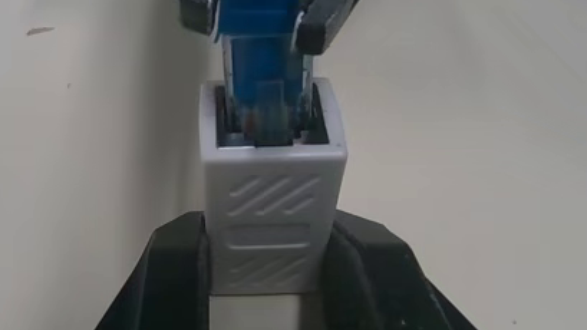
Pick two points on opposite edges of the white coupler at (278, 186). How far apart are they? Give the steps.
True span ≈ 1.9 cm
Endpoints: (205, 190), (340, 184)
Span in pixels = √((340 − 205)² + (190 − 184)²) = 135 px
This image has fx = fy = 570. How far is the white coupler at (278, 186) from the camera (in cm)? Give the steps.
Distance from the camera = focal length × true span ÷ span in pixels = 570 × 1.9 ÷ 135 = 8.0 cm
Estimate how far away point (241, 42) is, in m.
0.073
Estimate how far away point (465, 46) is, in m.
0.142
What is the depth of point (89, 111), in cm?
13.0
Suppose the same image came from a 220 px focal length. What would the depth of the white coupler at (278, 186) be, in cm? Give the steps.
Distance from the camera = focal length × true span ÷ span in pixels = 220 × 1.9 ÷ 135 = 3.1 cm
